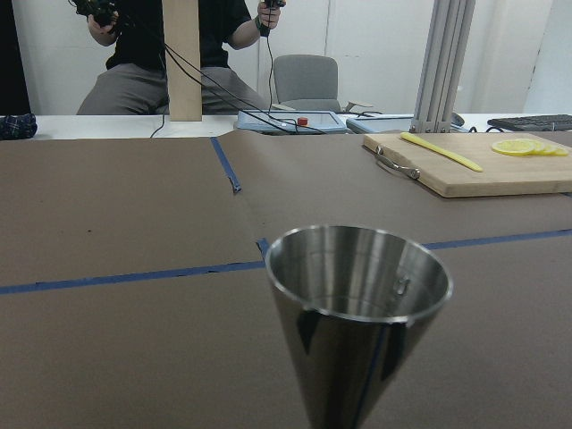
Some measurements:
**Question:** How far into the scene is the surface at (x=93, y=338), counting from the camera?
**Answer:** 247 mm

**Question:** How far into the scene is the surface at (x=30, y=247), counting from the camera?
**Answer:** 338 mm

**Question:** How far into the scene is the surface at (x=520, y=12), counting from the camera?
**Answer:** 2310 mm

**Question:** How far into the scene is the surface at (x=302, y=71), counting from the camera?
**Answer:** 2387 mm

